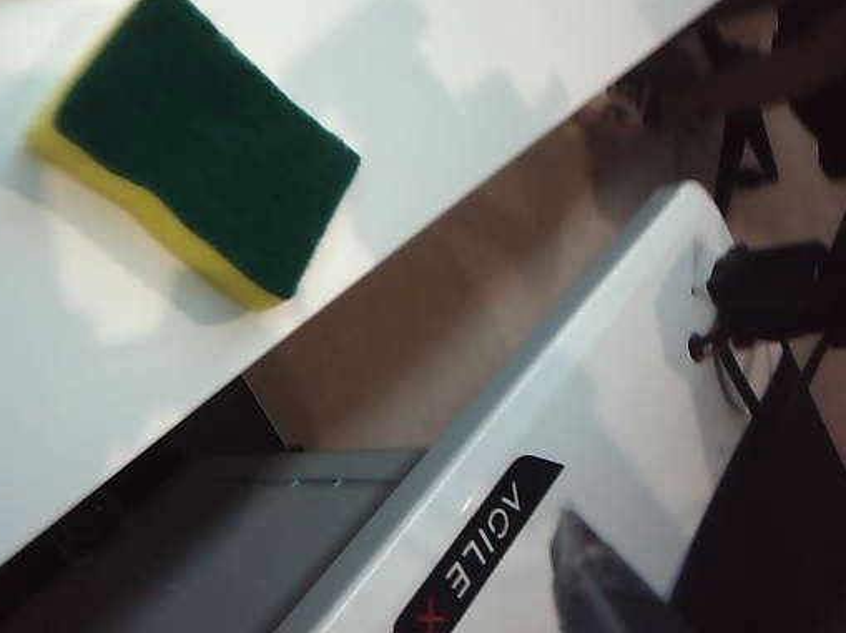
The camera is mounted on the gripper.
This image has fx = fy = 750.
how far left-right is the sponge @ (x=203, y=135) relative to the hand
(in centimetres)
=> left: 3.7 cm
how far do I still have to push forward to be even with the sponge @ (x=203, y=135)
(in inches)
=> approximately 6.9 in
